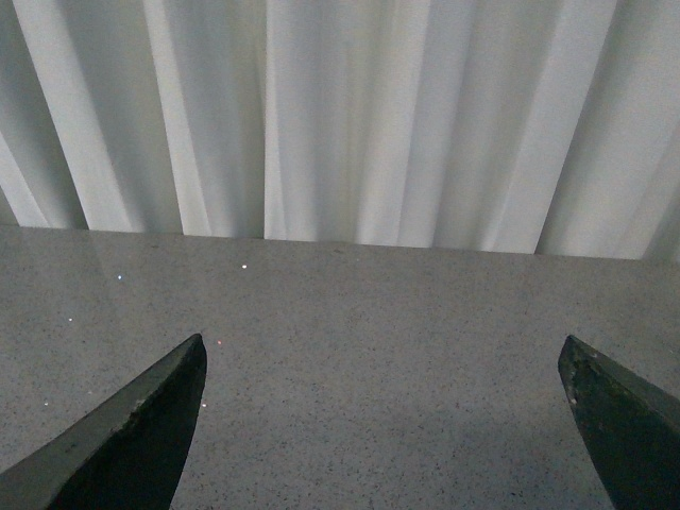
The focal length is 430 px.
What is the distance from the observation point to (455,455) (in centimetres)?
36.3

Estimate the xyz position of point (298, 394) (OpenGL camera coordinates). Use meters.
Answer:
(-0.041, -0.131, -0.415)

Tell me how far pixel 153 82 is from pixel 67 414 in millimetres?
413

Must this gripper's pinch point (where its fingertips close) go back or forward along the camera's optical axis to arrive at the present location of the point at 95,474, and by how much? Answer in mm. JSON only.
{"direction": "back", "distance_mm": 40}

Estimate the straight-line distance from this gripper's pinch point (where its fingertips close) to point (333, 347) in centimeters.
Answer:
37.8

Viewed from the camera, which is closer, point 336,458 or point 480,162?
point 336,458

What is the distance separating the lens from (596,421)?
86mm

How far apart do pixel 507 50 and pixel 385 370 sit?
0.410 metres

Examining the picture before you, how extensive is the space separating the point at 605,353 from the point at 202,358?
1.697 feet

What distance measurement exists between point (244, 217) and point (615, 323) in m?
0.543

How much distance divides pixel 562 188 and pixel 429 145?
21.7 cm

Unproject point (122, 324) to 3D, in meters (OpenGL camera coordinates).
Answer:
(-0.253, -0.074, -0.492)

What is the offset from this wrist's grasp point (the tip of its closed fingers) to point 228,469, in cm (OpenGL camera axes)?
(-10.0, -15.0, -24.5)

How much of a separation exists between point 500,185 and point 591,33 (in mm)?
206

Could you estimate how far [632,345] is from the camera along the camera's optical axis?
0.494 meters

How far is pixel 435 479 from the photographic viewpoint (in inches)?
13.55

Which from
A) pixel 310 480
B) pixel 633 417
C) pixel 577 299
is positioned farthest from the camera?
pixel 577 299

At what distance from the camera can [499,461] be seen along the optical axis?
0.360m

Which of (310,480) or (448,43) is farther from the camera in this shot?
(448,43)

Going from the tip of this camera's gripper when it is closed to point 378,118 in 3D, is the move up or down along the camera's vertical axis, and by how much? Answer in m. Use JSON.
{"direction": "up", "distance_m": 0.211}

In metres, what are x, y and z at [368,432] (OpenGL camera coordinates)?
(0.026, -0.154, -0.380)

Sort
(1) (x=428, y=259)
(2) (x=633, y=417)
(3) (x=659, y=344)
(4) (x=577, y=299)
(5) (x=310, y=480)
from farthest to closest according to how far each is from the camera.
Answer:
(1) (x=428, y=259), (4) (x=577, y=299), (3) (x=659, y=344), (5) (x=310, y=480), (2) (x=633, y=417)

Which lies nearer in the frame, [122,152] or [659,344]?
[659,344]

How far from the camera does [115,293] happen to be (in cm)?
54.2

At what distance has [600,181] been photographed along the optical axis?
59.7 cm

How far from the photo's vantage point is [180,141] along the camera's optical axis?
22.53 inches

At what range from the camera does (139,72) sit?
553 mm
